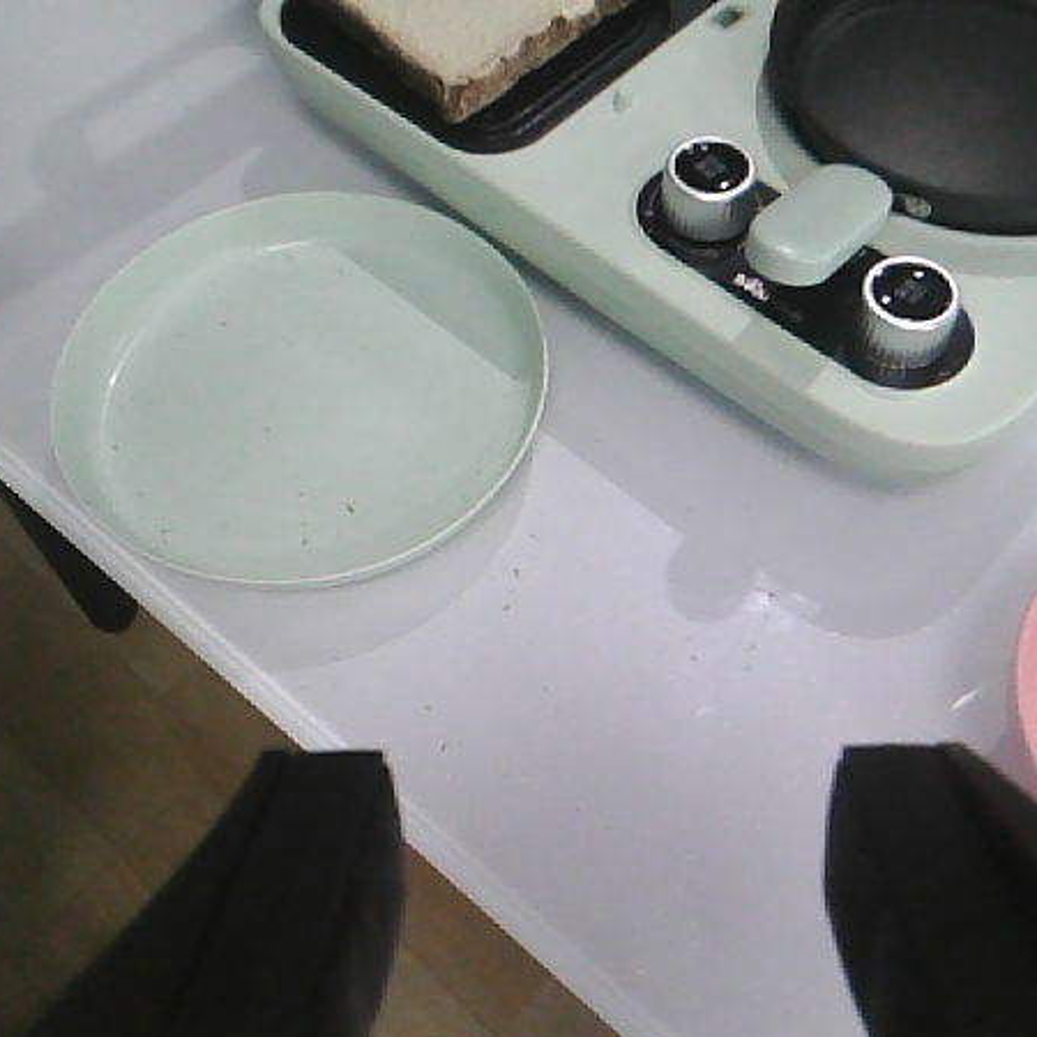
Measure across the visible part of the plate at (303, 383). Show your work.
Actual size ≈ 18.6 cm
Edge pixels: (51, 390), (545, 390)
Apparent size = 545 - 51 = 494 px
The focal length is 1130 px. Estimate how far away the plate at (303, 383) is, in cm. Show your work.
Distance = focal length · actual size / apparent size = 1130 · 18.6 / 494 = 42.5 cm
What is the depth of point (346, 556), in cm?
40.9
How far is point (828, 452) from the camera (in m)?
0.399
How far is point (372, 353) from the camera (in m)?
0.459
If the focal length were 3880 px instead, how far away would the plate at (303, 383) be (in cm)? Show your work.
Distance = focal length · actual size / apparent size = 3880 · 18.6 / 494 = 146.1 cm
